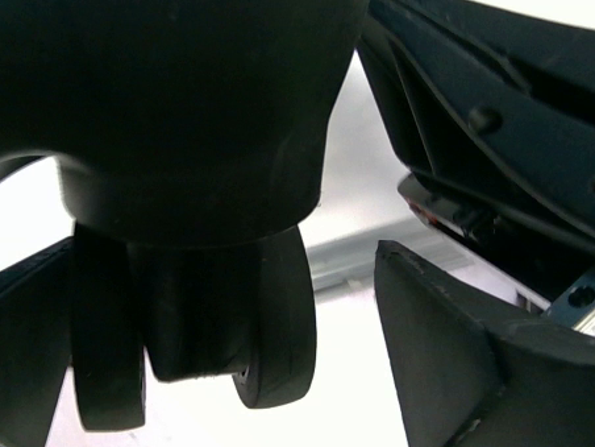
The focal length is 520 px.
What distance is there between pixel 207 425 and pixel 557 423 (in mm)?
361

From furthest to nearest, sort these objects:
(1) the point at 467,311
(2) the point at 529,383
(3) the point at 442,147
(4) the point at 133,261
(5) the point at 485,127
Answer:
(3) the point at 442,147
(5) the point at 485,127
(4) the point at 133,261
(1) the point at 467,311
(2) the point at 529,383

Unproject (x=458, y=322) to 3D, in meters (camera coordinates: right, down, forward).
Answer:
(0.028, 0.017, 0.092)

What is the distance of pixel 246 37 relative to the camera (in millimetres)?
80

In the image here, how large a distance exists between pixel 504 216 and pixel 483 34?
0.05 metres

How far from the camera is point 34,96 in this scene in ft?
0.25

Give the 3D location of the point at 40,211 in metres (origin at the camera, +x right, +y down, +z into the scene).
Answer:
(-0.147, -0.007, 0.283)

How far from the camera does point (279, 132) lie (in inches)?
3.73

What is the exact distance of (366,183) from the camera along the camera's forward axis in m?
0.34

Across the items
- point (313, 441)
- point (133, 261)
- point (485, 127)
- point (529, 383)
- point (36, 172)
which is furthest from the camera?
point (313, 441)

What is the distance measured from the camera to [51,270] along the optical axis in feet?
0.39

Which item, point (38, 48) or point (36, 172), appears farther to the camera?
point (36, 172)

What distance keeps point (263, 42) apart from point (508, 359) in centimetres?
6.0

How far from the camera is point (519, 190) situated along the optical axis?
5.55 inches

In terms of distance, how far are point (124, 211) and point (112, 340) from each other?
0.126 ft

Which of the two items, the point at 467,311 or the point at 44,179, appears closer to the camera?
the point at 467,311

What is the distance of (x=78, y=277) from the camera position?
0.12 metres

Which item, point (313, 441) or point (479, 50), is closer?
point (479, 50)

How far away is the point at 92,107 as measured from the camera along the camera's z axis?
0.08m

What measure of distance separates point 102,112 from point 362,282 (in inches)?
11.93

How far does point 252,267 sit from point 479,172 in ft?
0.27

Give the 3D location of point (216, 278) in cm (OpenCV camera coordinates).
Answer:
(-1.8, 1.3, 11.8)

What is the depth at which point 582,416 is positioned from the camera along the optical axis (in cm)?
6.0
